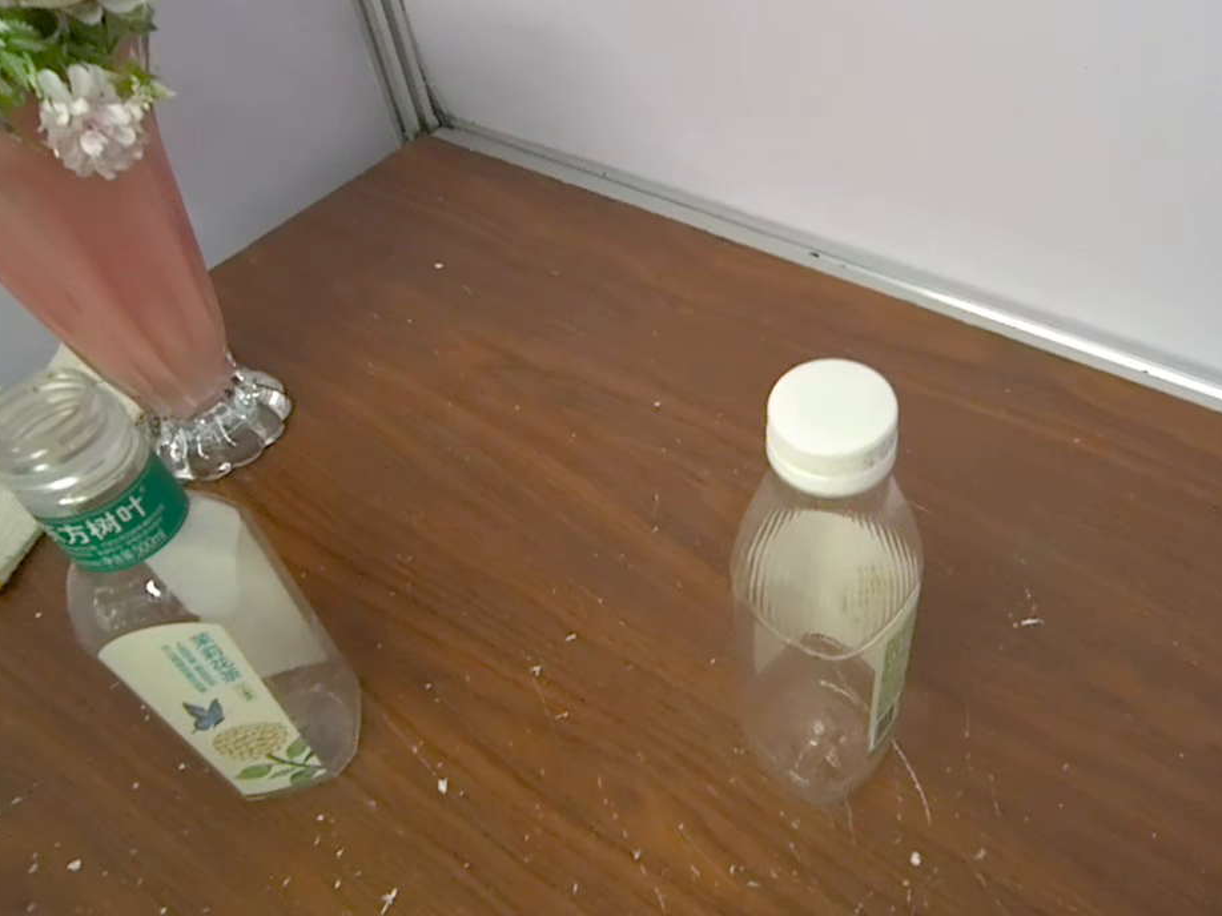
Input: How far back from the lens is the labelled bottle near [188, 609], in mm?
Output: approximately 331 millimetres
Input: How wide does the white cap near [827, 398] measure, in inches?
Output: approximately 1.6 inches
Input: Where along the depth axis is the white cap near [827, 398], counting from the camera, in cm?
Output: approximately 28.3 centimetres
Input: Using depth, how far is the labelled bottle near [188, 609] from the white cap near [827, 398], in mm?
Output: approximately 246 millimetres
